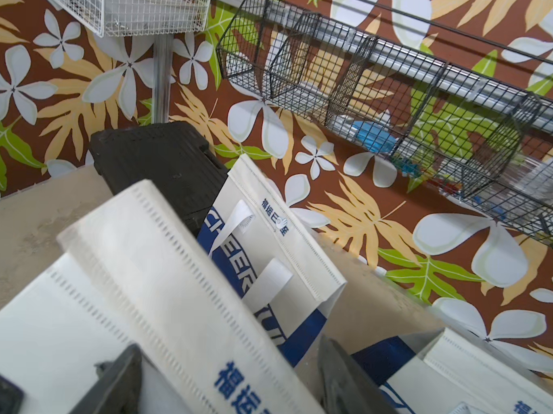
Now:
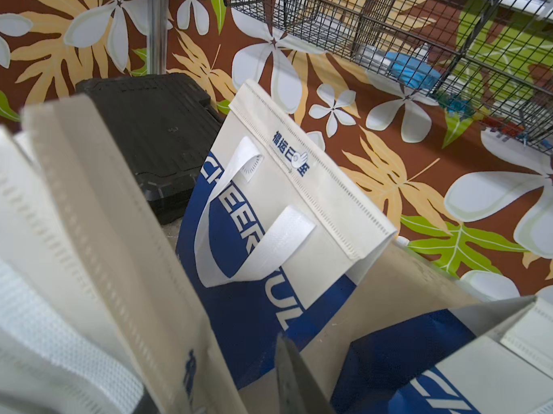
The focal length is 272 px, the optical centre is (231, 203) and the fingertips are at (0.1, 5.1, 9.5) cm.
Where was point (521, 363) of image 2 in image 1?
[438, 377]
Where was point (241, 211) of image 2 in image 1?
[238, 256]
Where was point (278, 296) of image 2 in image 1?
[267, 328]
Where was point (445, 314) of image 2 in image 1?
[396, 340]
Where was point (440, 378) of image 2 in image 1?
[391, 391]
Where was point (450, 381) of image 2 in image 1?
[397, 393]
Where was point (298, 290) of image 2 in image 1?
[281, 323]
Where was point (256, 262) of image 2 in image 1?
[250, 299]
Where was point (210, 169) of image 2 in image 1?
[212, 220]
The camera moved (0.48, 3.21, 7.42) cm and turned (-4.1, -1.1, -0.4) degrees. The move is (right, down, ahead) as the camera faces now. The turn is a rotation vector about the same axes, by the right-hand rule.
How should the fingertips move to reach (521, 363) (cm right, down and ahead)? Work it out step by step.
In image 1: (438, 377)
Lens distortion: small
With the camera's turn undone = (438, 377) rotated by (4.1, 1.1, 0.4) degrees = (436, 354)
Shift in x = 436 - 521 = -85 px
Pixels from centre = 436 - 231 = 205 px
Depth = (focal length · move right - pixels from centre · move ahead) / shift = (272 · 0.48 - 205 · 7.42) / (-85) = (130.56 - 1521.1) / (-85) = -1390.54 / (-85) = 16.4 cm
Right of the camera ≈ 17.6 cm
Down from the camera ≈ 9.1 cm
From the fingertips = (right, down, depth) - fingertips = (17.6, 9.1, 16.4) - (0.1, 5.1, 9.5) = (17.5, 4.0, 6.9) cm
Between the fingers? no
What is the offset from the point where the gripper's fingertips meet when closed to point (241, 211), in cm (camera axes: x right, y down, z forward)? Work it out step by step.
In image 1: (238, 256)
Lens distortion: small, but non-square pixels can throw off triangulation
Estimated depth ≈ 28.3 cm
Right of the camera = (x - centre x) · depth / focal length = (241 - 231) · 28.3 / 272 = 1.0 cm
Down from the camera = (y - centre y) · depth / focal length = (211 - 203) · 28.3 / 272 = 0.8 cm
From the fingertips = (right, down, depth) - fingertips = (1.0, 0.8, 28.3) - (0.1, 5.1, 9.5) = (0.9, -4.3, 18.8) cm
Between the fingers? no
